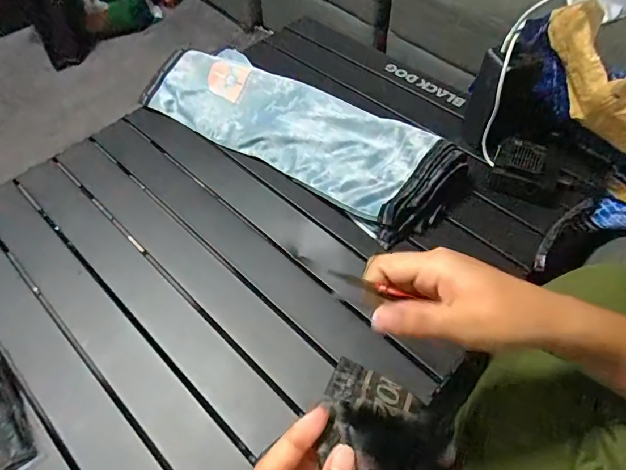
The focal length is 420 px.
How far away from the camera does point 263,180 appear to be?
22.62 inches

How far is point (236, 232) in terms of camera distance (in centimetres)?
53.2

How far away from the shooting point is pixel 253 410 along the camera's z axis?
408 millimetres

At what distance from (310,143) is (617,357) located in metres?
0.42

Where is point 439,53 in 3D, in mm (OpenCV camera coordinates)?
(315, -452, 1040)

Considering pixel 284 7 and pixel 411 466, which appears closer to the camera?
pixel 411 466

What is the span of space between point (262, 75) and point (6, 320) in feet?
1.53

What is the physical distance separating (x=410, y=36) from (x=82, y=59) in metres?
1.17

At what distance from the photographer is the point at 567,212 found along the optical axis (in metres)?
0.53

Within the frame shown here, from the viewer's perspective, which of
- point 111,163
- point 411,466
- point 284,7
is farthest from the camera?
point 284,7

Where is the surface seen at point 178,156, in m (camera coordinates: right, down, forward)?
(-0.196, -0.114, 0.608)

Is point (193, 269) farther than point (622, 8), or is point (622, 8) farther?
point (622, 8)

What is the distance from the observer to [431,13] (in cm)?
101.5

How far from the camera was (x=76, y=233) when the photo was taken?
0.53 metres

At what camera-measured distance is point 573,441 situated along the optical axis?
34.8cm

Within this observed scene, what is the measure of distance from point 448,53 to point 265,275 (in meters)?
0.82

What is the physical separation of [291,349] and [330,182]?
0.22 m

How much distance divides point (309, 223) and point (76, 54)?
55.42 inches

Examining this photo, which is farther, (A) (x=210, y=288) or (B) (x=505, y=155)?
(B) (x=505, y=155)

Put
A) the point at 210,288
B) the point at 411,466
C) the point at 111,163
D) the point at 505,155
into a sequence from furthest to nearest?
1. the point at 111,163
2. the point at 505,155
3. the point at 210,288
4. the point at 411,466

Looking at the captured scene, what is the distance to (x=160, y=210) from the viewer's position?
0.55 m

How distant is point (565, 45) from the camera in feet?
1.63

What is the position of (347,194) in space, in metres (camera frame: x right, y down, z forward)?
(0.043, -0.050, 0.526)
